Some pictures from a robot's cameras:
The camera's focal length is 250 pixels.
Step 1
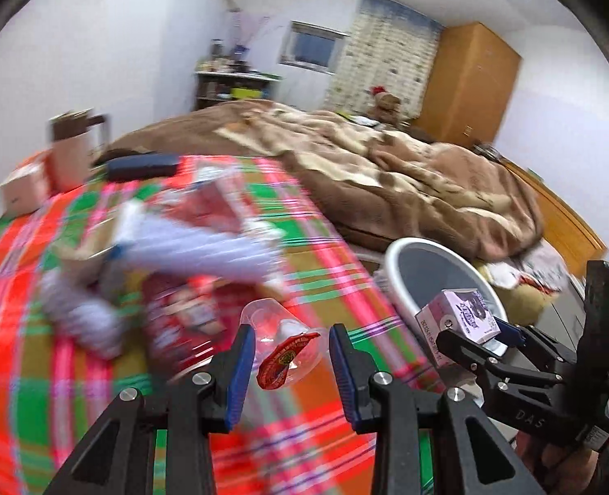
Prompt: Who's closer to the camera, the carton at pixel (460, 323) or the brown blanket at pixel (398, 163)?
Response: The carton

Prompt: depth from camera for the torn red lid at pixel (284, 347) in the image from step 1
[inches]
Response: 4.4 inches

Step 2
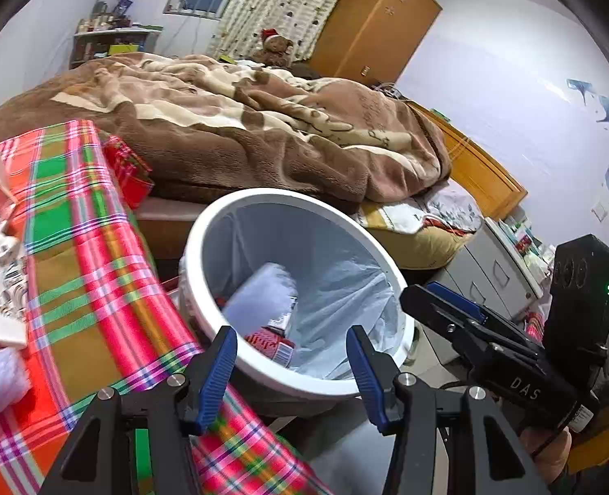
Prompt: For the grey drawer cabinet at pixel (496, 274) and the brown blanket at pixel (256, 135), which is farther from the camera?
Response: The grey drawer cabinet

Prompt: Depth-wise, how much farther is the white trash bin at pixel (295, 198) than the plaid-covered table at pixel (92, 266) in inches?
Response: 6.8 inches

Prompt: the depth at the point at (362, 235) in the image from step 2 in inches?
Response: 12.7 inches

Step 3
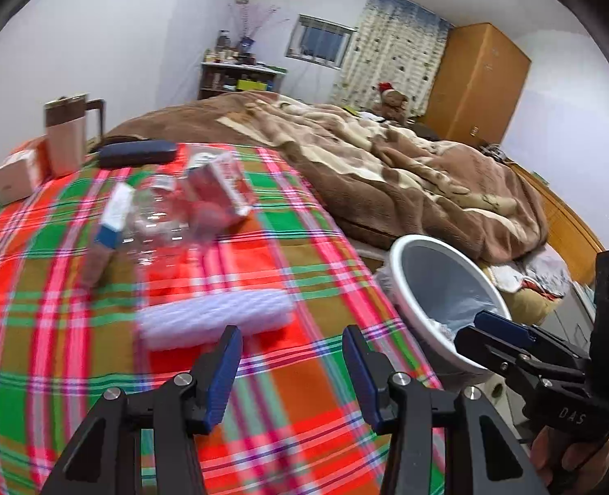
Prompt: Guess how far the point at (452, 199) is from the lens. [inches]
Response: 34.0 inches

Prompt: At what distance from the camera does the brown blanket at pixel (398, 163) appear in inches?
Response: 37.8 inches

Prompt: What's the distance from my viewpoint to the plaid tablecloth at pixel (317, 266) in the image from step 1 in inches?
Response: 11.4 inches

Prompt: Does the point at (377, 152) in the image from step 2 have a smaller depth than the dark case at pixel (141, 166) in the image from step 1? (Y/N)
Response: N

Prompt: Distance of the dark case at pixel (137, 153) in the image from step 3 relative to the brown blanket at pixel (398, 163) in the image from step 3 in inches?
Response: 37.1 inches

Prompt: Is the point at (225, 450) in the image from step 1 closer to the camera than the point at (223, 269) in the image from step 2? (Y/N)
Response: Y

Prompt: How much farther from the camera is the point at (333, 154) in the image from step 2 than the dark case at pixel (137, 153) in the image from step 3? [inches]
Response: 11.9 inches

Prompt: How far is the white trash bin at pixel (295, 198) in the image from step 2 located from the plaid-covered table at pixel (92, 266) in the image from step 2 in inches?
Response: 9.4 inches

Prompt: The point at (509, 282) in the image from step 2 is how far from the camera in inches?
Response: 29.1 inches

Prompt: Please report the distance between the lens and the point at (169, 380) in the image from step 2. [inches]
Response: 2.7 inches

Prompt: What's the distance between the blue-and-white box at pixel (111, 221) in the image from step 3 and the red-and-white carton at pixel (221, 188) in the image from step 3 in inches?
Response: 4.4 inches

